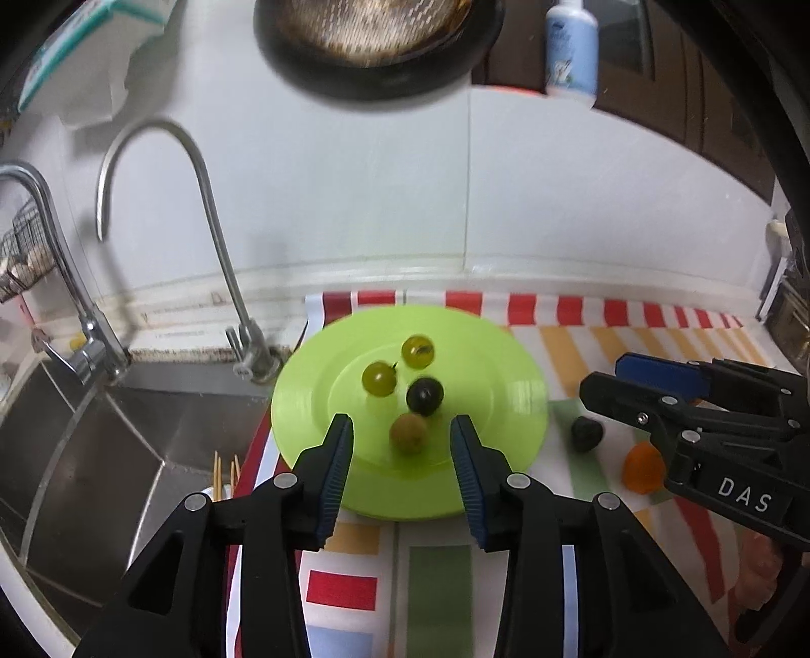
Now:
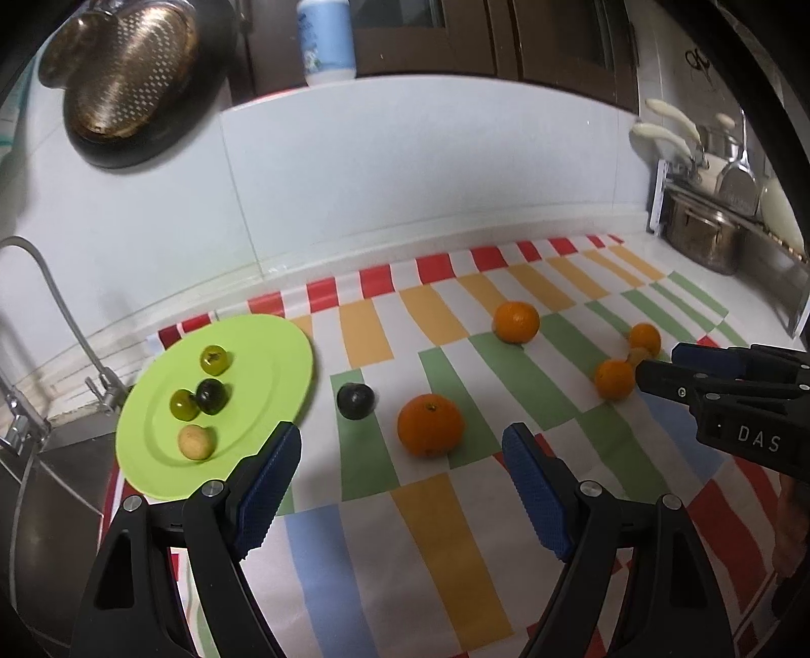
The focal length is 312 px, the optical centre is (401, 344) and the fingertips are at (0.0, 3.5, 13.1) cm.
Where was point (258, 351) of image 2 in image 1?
[471, 355]
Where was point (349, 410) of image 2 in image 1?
[584, 443]
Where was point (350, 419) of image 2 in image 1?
[575, 451]
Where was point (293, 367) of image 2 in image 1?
[517, 383]
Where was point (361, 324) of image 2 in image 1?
[564, 351]
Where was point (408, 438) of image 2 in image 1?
[638, 477]
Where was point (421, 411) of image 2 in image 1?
[654, 456]
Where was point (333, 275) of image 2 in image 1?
[536, 293]
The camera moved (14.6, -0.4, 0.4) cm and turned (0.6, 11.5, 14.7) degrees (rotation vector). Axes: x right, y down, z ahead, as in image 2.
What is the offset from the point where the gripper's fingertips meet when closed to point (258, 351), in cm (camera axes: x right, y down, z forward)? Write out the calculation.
Match in image 1: (471, 355)
Lens distortion: too large to triangulate
Depth ≈ 28.5 cm
Right of the camera ≈ -14.1 cm
Down from the camera ≈ 0.7 cm
Offset = (right, down, depth) − fingertips = (-14.1, 0.7, 28.5) − (0.0, 3.5, 13.1) = (-14.1, -2.8, 15.4) cm
Between the fingers? no
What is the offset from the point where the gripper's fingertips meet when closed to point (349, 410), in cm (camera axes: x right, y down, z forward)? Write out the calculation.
Match in image 1: (584, 443)
Lens distortion: too large to triangulate
Depth ≈ 21.3 cm
Right of the camera = (x − centre x) × depth / focal length = (349 − 401) × 21.3 / 312 = -3.6 cm
Down from the camera = (y − centre y) × depth / focal length = (410 − 344) × 21.3 / 312 = 4.5 cm
Offset = (right, down, depth) − fingertips = (-3.6, 4.5, 21.3) − (0.0, 3.5, 13.1) = (-3.6, 1.0, 8.2) cm
Between the fingers? no
